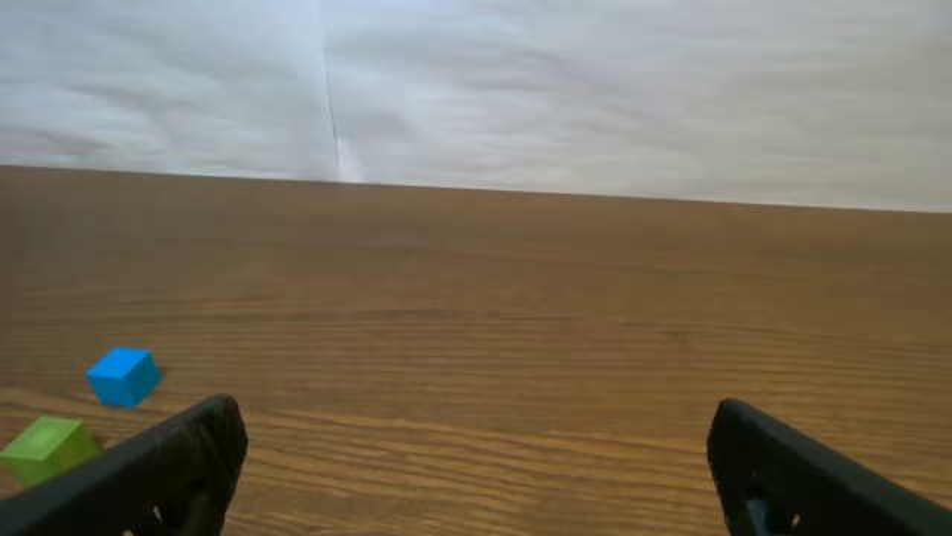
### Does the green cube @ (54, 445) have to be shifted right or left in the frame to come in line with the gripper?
Right.

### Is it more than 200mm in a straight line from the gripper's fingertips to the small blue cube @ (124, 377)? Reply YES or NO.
YES.

